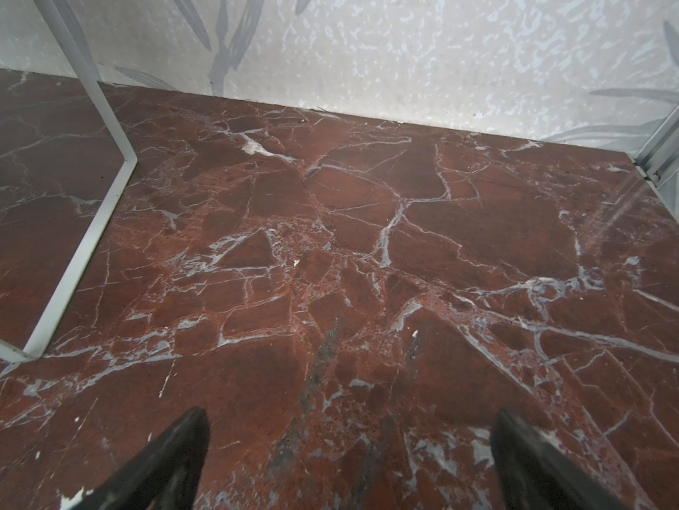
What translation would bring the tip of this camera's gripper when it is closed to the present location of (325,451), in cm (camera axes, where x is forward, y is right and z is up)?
(5.8, -0.8, -4.7)

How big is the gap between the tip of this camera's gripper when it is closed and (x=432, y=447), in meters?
0.090

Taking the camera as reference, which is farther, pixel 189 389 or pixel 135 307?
pixel 135 307

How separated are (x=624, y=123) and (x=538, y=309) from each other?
325 mm

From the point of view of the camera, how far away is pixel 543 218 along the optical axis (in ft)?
0.875

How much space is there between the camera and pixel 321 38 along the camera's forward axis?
1.201ft

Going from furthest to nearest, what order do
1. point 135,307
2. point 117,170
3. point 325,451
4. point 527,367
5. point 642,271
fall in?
point 117,170 > point 642,271 > point 135,307 > point 527,367 > point 325,451

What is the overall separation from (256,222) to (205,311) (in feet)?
0.283

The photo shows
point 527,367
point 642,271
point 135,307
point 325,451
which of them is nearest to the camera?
point 325,451

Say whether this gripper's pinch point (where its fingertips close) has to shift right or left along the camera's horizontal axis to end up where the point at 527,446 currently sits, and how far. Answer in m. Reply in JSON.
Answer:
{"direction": "right", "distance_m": 0.048}

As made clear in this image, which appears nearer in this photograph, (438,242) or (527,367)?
(527,367)

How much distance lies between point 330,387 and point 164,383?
98 millimetres

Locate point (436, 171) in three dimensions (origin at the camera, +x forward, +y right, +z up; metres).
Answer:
(0.308, 0.105, 0.084)

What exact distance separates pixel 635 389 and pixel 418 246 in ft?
0.526

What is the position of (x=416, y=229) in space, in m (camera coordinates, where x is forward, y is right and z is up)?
(0.253, 0.068, 0.021)

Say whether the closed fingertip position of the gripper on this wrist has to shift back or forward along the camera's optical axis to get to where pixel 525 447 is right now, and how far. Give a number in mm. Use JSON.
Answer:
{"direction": "back", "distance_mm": 20}

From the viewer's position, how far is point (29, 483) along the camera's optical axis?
0.142 metres

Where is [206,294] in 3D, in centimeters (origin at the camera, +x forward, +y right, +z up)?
(20.9, -9.6, -2.7)

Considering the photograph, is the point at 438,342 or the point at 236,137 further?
the point at 236,137

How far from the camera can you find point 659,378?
0.178 meters

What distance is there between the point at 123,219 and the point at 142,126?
15.7 cm

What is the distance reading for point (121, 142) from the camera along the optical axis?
0.288 meters

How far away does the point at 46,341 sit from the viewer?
0.605ft

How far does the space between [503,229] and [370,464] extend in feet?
0.692

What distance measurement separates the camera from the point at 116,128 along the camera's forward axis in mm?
280

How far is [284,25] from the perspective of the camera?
1.198ft

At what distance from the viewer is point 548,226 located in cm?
26.1
